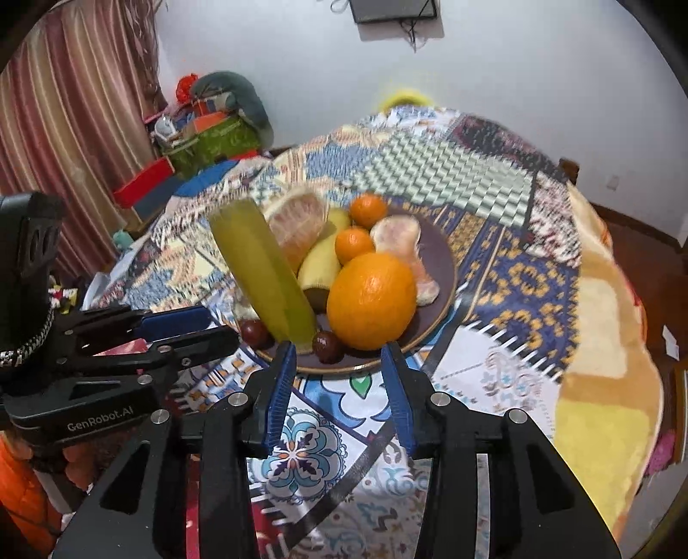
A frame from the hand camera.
depth reading for the banana at (x=319, y=262) - 0.205m
lens-to-green sugarcane stick at (x=267, y=269) distance - 0.160m
far object the spot at pixel (x=447, y=205) vs the spot at pixel (x=299, y=453) - the spot at pixel (x=447, y=205)
